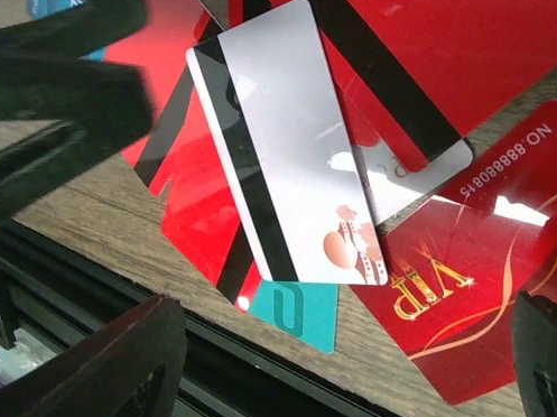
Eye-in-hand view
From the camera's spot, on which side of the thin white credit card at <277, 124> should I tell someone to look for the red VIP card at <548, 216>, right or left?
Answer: right
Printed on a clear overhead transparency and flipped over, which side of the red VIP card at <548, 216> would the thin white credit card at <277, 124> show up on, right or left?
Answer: right
